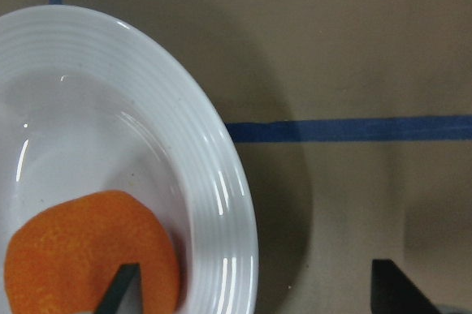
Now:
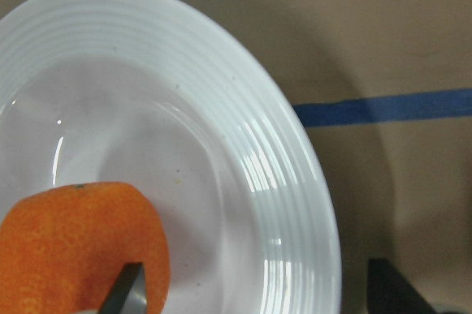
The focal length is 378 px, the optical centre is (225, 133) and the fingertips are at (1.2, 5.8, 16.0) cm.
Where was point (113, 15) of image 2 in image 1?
[82, 36]
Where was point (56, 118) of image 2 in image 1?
[23, 122]
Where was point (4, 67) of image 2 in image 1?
out of view
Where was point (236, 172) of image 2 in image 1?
[179, 179]
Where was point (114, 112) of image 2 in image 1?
[77, 119]
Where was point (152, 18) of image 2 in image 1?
[116, 43]
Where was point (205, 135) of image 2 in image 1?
[155, 143]
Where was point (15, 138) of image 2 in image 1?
out of view
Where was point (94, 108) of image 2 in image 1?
[59, 114]
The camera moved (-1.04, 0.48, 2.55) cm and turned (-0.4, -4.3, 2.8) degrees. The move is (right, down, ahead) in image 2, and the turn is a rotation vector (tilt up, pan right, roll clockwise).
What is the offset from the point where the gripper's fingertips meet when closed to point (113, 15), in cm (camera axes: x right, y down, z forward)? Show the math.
In image 1: (82, 36)
Lens distortion: small
Without the rotation = (82, 36) rotated by (0.4, 4.3, -2.8) degrees = (109, 42)
Disparity in y = 42 - 15 = 27 px
Pixels from centre = 42 - 133 = -91 px
Depth = (focal length * move down - pixels from centre * move ahead) / disparity = (378 * 0.48 - (-91) * 2.55) / 27 = (181.44 - (-232.05)) / 27 = 413.49 / 27 = 15.3 cm
Right of the camera = (x - centre x) * depth / focal length = (113 - 225) * 15.3 / 378 = -4.5 cm
Down from the camera = (y - centre y) * depth / focal length = (15 - 133) * 15.3 / 378 = -4.8 cm
From the fingertips = (right, down, depth) - fingertips = (-4.5, -4.8, 15.3) - (1.2, 5.8, 16.0) = (-5.7, -10.6, -0.7) cm
Would the fingertips close on that exact spot? no
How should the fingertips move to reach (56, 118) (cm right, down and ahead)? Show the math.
In image 1: (23, 122)
Lens distortion: small, but the shift is too small to rely on once the turn is undone
Depth by eye: about 19.3 cm
Right of the camera = (x - centre x) * depth / focal length = (56 - 225) * 19.3 / 378 = -8.6 cm
Down from the camera = (y - centre y) * depth / focal length = (118 - 133) * 19.3 / 378 = -0.8 cm
From the fingertips = (right, down, depth) - fingertips = (-8.6, -0.8, 19.3) - (1.2, 5.8, 16.0) = (-9.8, -6.6, 3.3) cm
Would the fingertips close on that exact spot? no
